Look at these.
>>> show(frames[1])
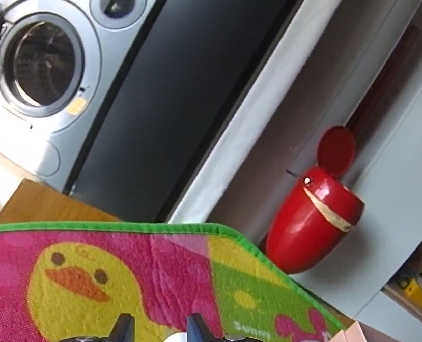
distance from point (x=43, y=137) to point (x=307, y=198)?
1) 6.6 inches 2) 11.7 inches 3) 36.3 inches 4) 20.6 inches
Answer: 3
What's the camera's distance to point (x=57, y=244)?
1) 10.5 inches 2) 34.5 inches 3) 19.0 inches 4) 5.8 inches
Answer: 1
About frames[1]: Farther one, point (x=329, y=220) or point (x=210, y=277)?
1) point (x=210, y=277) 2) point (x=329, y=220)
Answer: 2
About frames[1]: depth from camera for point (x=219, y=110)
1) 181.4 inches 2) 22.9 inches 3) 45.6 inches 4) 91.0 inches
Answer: 3
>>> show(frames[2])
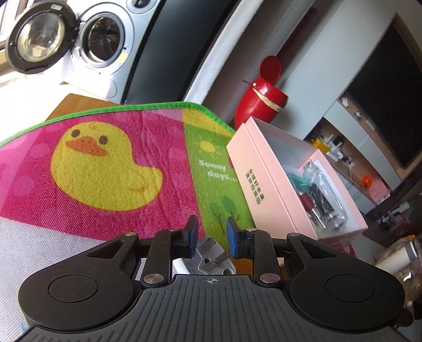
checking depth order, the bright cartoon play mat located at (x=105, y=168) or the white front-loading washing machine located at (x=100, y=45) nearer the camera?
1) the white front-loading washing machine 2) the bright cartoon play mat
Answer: 2
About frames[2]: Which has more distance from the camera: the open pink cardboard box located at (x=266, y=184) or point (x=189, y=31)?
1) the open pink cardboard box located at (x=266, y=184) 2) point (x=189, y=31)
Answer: 2
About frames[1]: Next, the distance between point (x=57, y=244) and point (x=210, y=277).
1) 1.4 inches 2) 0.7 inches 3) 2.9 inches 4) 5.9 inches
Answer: 4
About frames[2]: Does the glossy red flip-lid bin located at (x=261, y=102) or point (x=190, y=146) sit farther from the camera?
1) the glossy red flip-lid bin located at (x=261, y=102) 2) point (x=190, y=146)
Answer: 1
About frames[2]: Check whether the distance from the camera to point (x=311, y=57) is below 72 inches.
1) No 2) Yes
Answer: 2
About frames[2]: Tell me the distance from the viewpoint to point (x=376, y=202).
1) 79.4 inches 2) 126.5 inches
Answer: 1
